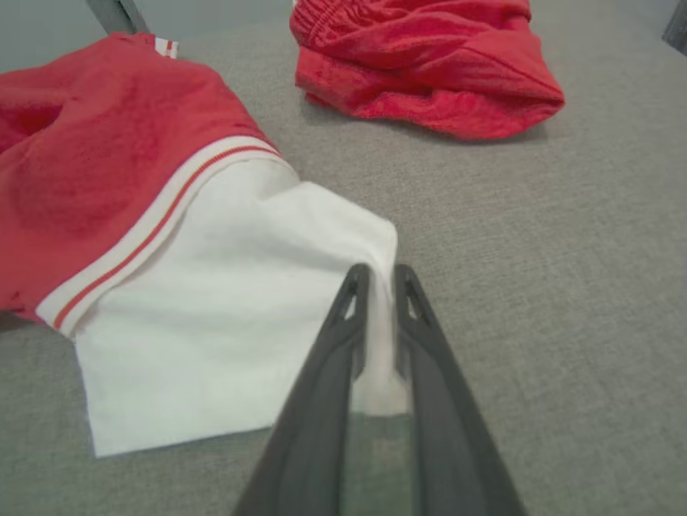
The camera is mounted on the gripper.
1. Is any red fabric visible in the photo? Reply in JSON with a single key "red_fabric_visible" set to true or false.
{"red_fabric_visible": true}
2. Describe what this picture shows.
A gripper reaches down to the edge of a white piece of fabric joined to a red garment with striped trim, with another bundle of red cloth lying behind it on a gray surface.
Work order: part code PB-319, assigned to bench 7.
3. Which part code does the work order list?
The work order lists part code PB-319.
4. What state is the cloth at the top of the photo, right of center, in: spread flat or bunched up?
It is bunched up in a crumpled heap.
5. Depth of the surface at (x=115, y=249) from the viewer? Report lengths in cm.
14.7 cm
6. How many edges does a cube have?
12 edges
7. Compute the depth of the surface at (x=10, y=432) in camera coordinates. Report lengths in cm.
14.0 cm
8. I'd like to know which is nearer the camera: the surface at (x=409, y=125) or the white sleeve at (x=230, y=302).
the white sleeve at (x=230, y=302)
